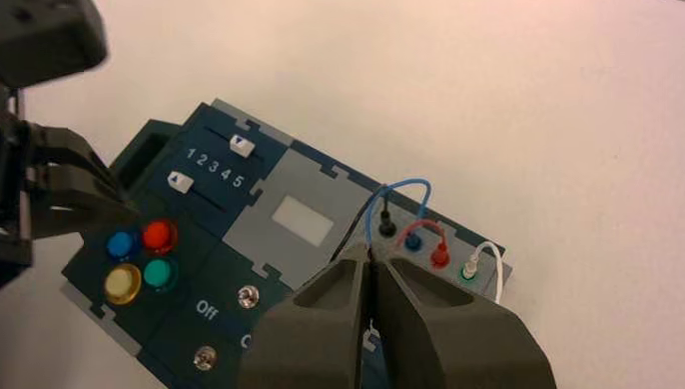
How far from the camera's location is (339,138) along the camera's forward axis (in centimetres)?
48.0

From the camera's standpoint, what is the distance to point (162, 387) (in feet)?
1.338

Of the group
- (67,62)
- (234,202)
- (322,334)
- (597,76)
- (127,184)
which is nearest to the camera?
(322,334)

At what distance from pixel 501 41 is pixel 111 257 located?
0.471m

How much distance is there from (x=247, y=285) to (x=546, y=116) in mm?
349

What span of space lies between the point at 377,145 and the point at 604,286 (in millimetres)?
254

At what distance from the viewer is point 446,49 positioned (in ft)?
1.648

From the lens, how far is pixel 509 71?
47.7cm

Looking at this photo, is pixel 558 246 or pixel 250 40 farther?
pixel 250 40

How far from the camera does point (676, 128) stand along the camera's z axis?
0.418 meters

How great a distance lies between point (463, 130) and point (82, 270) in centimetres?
39.3

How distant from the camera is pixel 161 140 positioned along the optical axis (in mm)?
422

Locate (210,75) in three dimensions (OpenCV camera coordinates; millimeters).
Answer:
(-172, -155, 549)

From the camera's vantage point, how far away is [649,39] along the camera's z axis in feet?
1.513

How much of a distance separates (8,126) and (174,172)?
0.508ft

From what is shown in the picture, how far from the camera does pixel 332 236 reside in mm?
348

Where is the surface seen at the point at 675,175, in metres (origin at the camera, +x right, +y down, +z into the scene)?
(0.320, -0.018, 0.401)

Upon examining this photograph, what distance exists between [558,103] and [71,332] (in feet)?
1.870

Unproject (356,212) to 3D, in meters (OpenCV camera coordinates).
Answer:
(0.012, 0.015, 0.352)

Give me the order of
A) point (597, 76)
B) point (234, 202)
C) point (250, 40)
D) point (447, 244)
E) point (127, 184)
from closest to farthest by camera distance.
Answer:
point (447, 244), point (234, 202), point (127, 184), point (597, 76), point (250, 40)

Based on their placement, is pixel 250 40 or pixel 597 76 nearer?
pixel 597 76

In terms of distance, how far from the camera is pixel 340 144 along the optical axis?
0.477m

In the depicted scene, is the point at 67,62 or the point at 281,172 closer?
the point at 67,62
